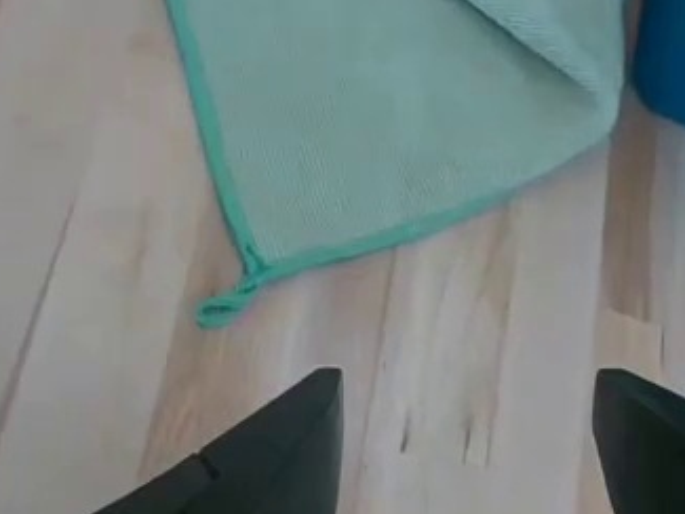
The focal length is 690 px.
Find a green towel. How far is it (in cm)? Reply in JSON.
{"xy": [399, 17], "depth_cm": 29.8}
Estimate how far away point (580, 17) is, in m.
0.32
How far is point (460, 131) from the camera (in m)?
0.29
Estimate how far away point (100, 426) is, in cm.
22.8
